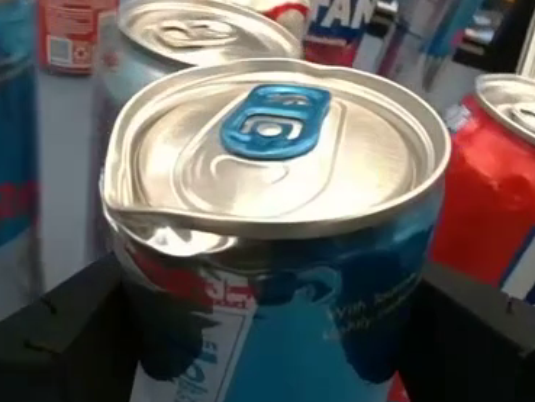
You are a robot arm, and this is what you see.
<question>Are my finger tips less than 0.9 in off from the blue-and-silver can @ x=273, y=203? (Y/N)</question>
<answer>N</answer>
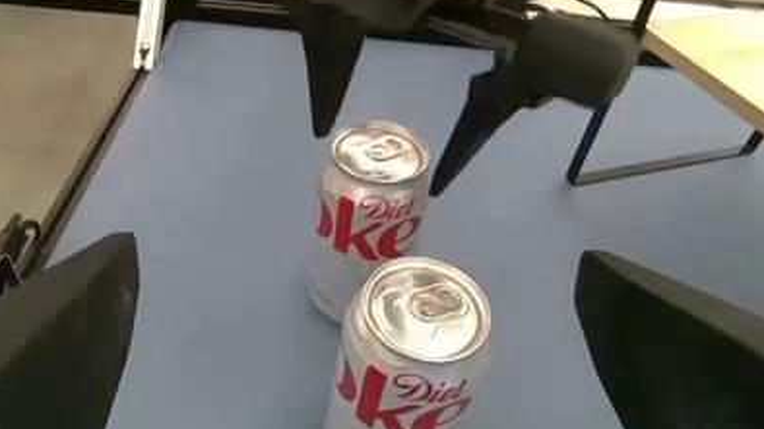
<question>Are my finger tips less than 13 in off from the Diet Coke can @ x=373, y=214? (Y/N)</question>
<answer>Y</answer>
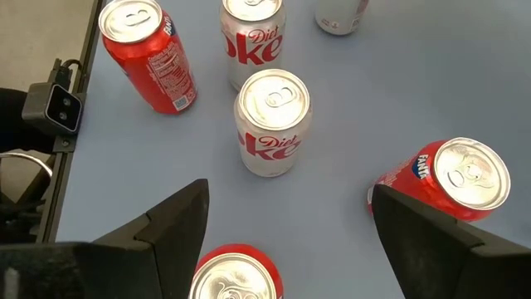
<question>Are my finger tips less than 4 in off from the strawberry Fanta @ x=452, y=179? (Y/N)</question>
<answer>N</answer>
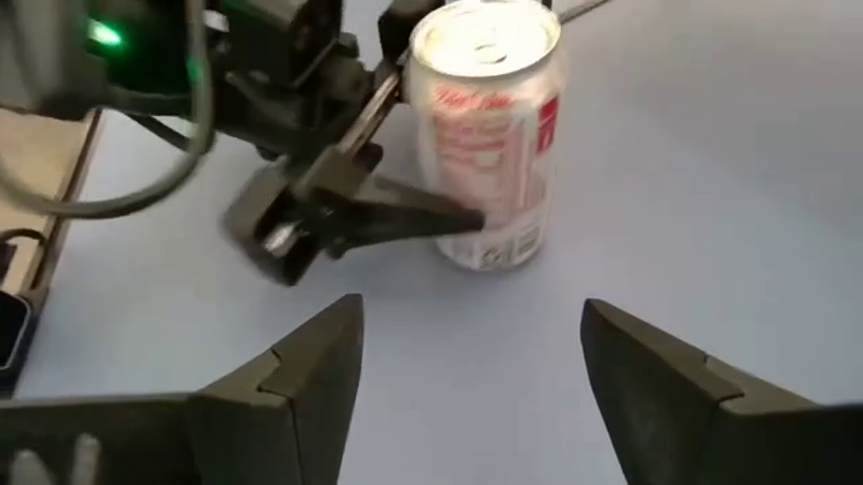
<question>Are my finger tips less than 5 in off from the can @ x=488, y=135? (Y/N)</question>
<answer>Y</answer>
